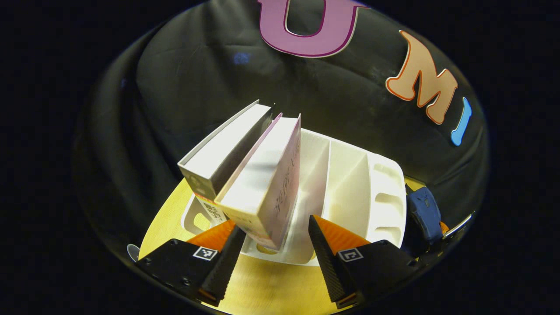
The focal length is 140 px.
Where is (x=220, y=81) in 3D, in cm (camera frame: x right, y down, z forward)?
(-18.1, -27.3, 33.2)

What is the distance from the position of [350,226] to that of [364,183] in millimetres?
91

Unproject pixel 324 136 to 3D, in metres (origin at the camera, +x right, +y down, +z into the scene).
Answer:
(0.081, -0.051, 0.245)

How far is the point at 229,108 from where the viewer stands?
406mm

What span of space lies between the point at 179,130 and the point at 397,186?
0.673m

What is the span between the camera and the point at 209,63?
0.280m

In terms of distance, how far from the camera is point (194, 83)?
0.315 metres

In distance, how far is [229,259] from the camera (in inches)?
2.79

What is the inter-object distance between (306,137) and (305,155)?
0.144 feet

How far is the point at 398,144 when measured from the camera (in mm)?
352

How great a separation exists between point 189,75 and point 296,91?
1.129 ft

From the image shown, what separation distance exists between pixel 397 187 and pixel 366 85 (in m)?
0.277

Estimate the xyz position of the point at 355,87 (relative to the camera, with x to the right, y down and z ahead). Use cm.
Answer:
(18.6, -20.6, 26.8)

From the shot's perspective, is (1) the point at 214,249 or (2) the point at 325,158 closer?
(1) the point at 214,249

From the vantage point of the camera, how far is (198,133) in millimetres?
452

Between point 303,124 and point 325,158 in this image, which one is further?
point 303,124

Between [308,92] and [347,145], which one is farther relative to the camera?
[308,92]

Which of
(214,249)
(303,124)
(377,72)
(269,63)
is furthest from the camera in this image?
(303,124)

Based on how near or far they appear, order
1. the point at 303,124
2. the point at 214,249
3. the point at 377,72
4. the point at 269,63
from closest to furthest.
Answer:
1. the point at 214,249
2. the point at 377,72
3. the point at 269,63
4. the point at 303,124

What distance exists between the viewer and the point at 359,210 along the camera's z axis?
0.197 m

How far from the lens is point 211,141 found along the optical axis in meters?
0.105

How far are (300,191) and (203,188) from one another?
0.279 m

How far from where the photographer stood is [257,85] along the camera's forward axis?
0.334 meters
